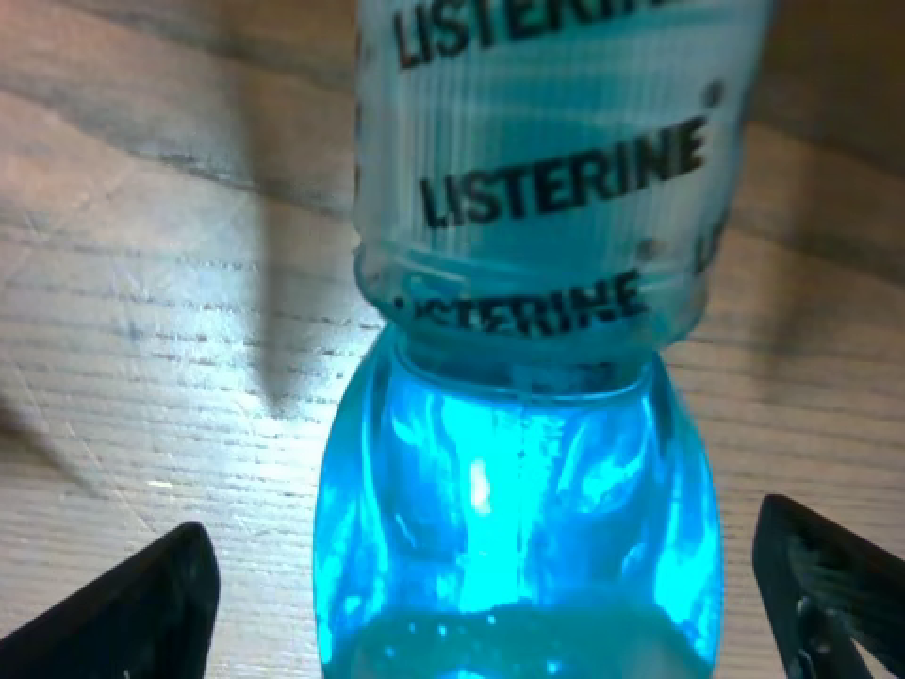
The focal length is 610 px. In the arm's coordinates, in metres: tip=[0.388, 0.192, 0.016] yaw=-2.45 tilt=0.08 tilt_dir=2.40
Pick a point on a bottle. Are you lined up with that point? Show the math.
Bottle: pixel (519, 536)
Where the gripper would land: (464, 561)
Gap right in the image ≈ 0.007 m
Gap up in the image ≈ 0.015 m
Image right, in the arm's axes = (cos(yaw), sin(yaw)) = (cos(-2.45), sin(-2.45)) = (-0.770, -0.638)
Image up, in the arm's axes = (-sin(yaw), cos(yaw)) = (0.638, -0.770)
Move = gap right × image right + gap up × image up = 0.007 × (-0.770, -0.638) + 0.015 × (0.638, -0.770) = (0.004, -0.016) m
New position = tip + move = (0.388, 0.192) + (0.004, -0.016) = (0.392, 0.176) m
Length of the move = √(0.004² + (-0.016)²) = 0.016 m
Lined up (within 0.02 m)? 0.016 < 0.02, so yes
